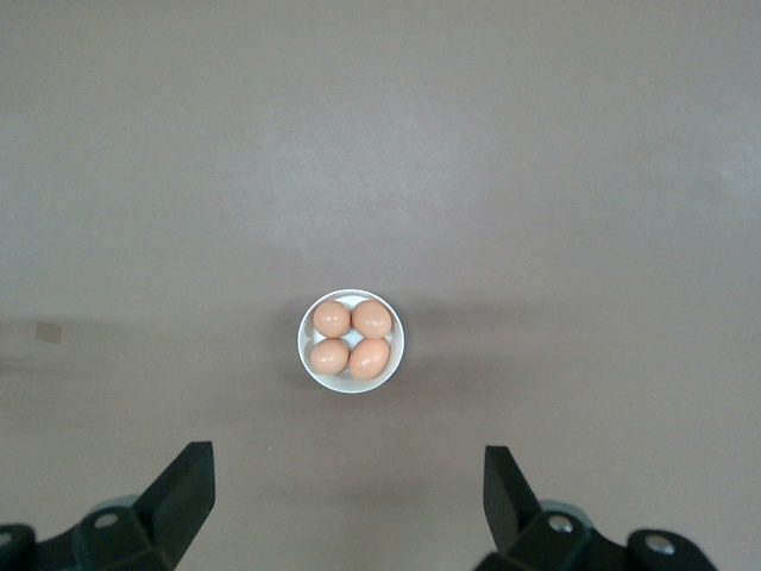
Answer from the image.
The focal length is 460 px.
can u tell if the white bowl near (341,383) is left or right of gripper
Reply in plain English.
I'd say left.

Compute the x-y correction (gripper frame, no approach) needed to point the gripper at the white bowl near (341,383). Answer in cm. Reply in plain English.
Move the gripper 3.4 cm left and 9.3 cm down.

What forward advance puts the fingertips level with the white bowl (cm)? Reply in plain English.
35.7 cm along the approach axis.

